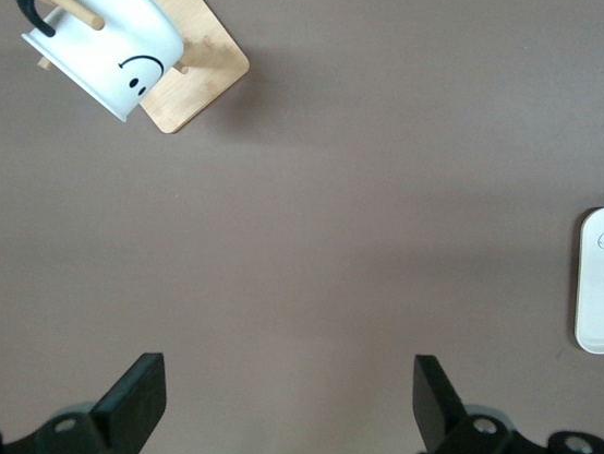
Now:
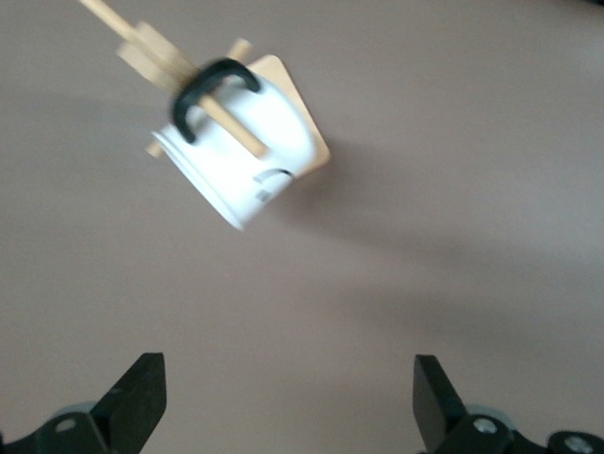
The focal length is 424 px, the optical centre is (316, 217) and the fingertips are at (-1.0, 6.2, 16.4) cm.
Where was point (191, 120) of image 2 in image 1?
[48, 15]
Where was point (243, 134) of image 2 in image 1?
[83, 12]
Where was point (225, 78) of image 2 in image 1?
out of view
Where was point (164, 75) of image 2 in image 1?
out of view
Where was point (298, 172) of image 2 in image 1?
[172, 63]
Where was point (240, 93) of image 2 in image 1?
out of view
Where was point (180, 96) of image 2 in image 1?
out of view
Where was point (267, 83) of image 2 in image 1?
out of view
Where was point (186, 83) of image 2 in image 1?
out of view
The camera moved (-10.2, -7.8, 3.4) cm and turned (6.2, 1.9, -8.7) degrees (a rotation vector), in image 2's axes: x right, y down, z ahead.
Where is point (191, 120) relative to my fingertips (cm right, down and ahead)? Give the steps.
Same point in image 1: (48, 15)
Lens distortion: small
With the camera's turn undone = (48, 15) rotated by (-6.2, -1.9, 8.7) degrees = (71, 28)
Disparity in x = 71 - 191 = -120 px
Pixels from centre = 71 - 316 = -245 px
Depth = (focal length * move right - pixels from centre * move ahead) / disparity = (424 * (-10.2) - (-245) * 3.4) / (-120) = (-4324.8 - (-833)) / (-120) = -3491.8 / (-120) = 29.1 cm
Right of the camera = (x - centre x) * depth / focal length = (191 - 316) * 29.1 / 424 = -8.6 cm
Down from the camera = (y - centre y) * depth / focal length = (120 - 217) * 29.1 / 424 = -6.7 cm
From the fingertips = (right, down, depth) - fingertips = (-8.6, -6.7, 29.1) - (-1.0, 6.2, 16.4) = (-7.6, -12.9, 12.7) cm
Between the fingers? no
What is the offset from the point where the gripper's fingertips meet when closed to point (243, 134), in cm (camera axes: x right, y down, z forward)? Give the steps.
Same point in image 1: (83, 12)
Lens distortion: small
With the camera's turn undone = (83, 12) rotated by (-6.2, -1.9, 8.7) degrees = (106, 31)
Disparity in x = 106 - 243 = -137 px
Pixels from centre = 106 - 316 = -210 px
Depth = (focal length * move right - pixels from centre * move ahead) / disparity = (424 * (-10.2) - (-210) * 3.4) / (-137) = (-4324.8 - (-714)) / (-137) = -3610.8 / (-137) = 26.4 cm
Right of the camera = (x - centre x) * depth / focal length = (243 - 316) * 26.4 / 424 = -4.5 cm
Down from the camera = (y - centre y) * depth / focal length = (134 - 217) * 26.4 / 424 = -5.2 cm
From the fingertips = (right, down, depth) - fingertips = (-4.5, -5.2, 26.4) - (-1.0, 6.2, 16.4) = (-3.5, -11.4, 10.0) cm
Between the fingers? no
